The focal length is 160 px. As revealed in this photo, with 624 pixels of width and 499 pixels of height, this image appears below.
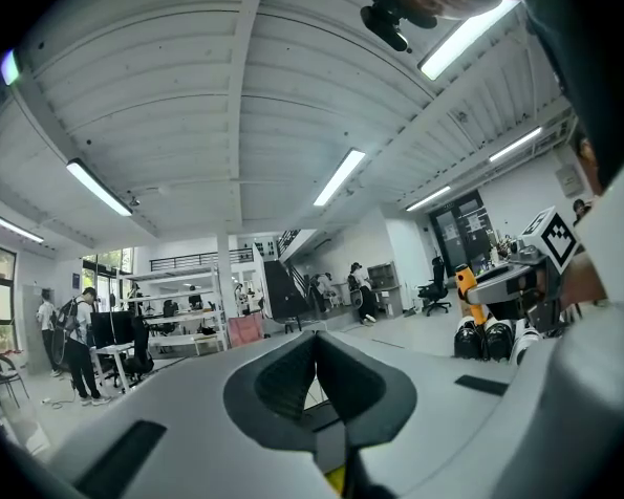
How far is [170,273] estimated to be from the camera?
2.401 meters

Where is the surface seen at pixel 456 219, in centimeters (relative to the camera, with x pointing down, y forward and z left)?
(-97.0, 392.6, -455.0)

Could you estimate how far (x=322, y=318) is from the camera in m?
3.849

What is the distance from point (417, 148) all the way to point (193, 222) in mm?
4512

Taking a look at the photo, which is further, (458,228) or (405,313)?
(458,228)

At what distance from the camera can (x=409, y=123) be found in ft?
5.176

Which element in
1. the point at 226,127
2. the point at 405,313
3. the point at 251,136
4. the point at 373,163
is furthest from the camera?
the point at 405,313

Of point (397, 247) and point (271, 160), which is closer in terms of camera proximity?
point (271, 160)

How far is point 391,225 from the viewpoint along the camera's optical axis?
3851 millimetres

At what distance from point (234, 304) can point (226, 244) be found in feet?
4.164

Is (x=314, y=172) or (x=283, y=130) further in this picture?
(x=314, y=172)

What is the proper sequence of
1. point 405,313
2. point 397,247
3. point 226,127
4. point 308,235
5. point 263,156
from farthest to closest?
point 308,235
point 397,247
point 405,313
point 263,156
point 226,127

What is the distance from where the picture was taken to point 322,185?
2798 millimetres

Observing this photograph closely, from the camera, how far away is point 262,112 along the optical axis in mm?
1284

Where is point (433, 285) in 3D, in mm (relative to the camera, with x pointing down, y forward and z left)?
(788, 2935, -2675)

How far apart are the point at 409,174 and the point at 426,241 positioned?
2516 mm

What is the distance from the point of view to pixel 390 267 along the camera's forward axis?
3.715 m

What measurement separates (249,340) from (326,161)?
3291mm

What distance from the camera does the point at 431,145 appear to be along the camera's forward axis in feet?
6.512

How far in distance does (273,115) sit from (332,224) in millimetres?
3153

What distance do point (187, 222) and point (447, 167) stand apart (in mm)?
5734

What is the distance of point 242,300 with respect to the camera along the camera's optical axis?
24.016 feet

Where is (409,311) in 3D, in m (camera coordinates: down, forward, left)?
(1.501, 3.314, -2.349)
